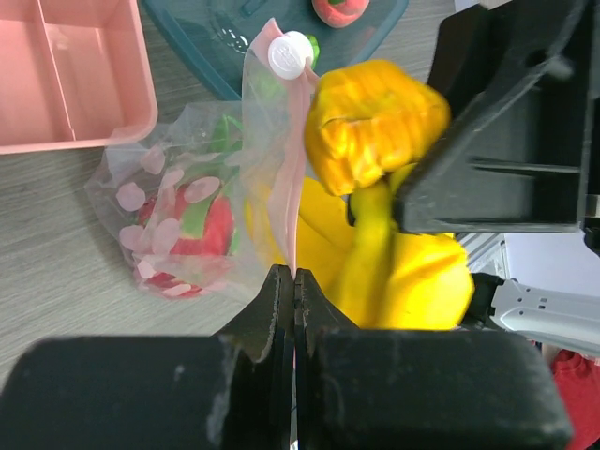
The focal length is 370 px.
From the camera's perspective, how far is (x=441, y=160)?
0.122 m

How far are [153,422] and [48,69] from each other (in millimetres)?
384

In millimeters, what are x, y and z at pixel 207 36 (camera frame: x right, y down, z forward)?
(-104, -213, 408)

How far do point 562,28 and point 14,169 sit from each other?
0.387 meters

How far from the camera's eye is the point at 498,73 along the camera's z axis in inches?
5.25

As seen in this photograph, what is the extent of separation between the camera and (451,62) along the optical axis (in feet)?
0.530

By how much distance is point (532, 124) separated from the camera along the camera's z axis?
5.62 inches

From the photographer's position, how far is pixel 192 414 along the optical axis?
30mm

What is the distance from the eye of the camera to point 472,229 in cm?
13.0

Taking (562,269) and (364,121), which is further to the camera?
(562,269)

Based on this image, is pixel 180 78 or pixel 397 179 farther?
pixel 180 78

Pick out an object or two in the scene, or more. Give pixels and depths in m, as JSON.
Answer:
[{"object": "bananas", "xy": [375, 132], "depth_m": 0.122}, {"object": "white slider", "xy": [288, 54], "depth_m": 0.139}]

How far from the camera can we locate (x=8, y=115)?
0.308 metres

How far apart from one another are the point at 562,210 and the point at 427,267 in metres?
0.060

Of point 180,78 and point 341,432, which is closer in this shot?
point 341,432

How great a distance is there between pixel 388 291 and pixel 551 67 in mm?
101

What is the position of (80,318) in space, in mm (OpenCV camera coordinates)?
(-211, 87, 349)

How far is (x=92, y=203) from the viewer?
13.75 inches
